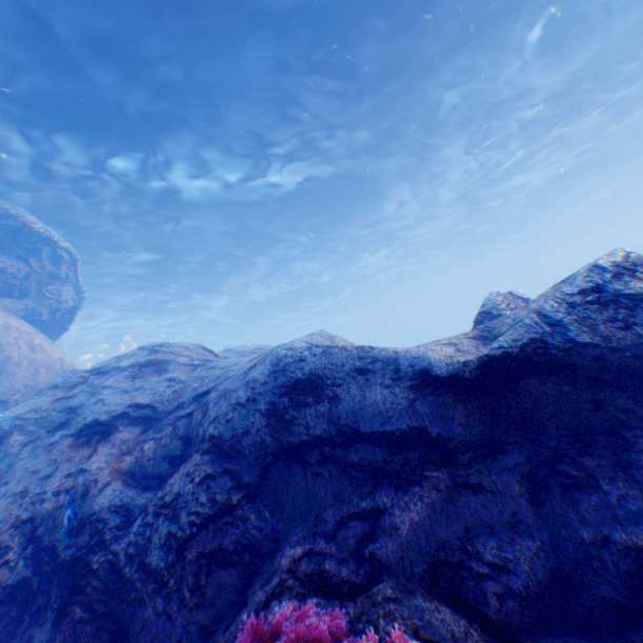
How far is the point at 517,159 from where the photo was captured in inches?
812

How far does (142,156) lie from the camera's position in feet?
39.2

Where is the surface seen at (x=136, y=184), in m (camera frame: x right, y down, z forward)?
(-7.20, -5.34, 13.17)

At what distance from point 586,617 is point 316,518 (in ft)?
8.15

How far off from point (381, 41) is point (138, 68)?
7056 mm

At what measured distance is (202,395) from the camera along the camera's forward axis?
5633 millimetres

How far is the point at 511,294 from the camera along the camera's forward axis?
273 inches

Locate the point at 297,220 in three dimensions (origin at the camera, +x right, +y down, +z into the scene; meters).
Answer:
(-1.43, -5.94, 19.85)

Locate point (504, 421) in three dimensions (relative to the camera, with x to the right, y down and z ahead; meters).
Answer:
(1.83, 1.01, 3.40)

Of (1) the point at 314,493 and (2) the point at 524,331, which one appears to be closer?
(2) the point at 524,331

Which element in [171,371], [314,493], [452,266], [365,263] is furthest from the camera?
[452,266]

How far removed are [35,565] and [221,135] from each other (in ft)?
41.1

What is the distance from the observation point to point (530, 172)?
75.4 ft

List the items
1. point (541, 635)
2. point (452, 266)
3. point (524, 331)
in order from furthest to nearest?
point (452, 266) > point (524, 331) > point (541, 635)

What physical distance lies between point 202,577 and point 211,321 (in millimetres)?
35087

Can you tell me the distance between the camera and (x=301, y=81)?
10.9 meters

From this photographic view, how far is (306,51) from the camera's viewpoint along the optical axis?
995cm

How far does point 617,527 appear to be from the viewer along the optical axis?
2922 mm

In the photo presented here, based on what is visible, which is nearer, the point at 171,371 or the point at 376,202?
the point at 171,371

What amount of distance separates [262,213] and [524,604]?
17.9 metres

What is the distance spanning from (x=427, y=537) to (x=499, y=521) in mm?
722

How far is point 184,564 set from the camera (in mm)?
3246

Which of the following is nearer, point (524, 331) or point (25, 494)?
point (524, 331)
